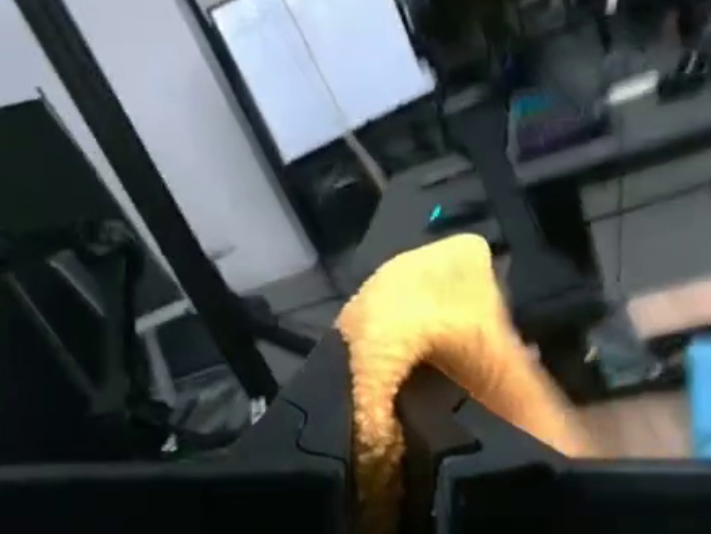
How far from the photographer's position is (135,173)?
571 mm

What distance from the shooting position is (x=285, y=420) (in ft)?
0.221

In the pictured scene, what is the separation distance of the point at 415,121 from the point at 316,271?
1157 millimetres

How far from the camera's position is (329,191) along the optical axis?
10.503 ft

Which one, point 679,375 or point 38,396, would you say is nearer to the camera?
point 679,375

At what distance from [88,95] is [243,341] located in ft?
1.086

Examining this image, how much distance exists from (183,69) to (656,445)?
293.8 centimetres

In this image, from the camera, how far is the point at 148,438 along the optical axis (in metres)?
0.765

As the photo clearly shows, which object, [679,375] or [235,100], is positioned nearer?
[679,375]

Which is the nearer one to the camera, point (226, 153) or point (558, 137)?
point (558, 137)

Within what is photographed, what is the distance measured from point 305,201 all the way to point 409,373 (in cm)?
319.0

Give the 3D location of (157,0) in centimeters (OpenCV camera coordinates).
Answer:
(-107.1, -143.4, 273.1)

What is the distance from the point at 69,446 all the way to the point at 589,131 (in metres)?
2.220

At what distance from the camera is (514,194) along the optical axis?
595mm

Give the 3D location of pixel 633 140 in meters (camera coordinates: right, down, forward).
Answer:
(0.416, -0.190, 0.819)

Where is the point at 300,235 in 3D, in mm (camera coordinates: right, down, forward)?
(-351, -198, 3276)

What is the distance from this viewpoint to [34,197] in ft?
7.489

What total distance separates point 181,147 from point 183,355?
145.8 centimetres

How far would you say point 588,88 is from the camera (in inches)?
41.69

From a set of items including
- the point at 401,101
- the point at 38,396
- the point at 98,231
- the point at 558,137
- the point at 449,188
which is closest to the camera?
the point at 98,231

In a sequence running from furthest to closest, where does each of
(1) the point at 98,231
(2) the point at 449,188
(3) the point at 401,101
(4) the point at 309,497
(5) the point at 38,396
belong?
(3) the point at 401,101 → (5) the point at 38,396 → (2) the point at 449,188 → (1) the point at 98,231 → (4) the point at 309,497

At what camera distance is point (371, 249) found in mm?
1086

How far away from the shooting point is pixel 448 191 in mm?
1156
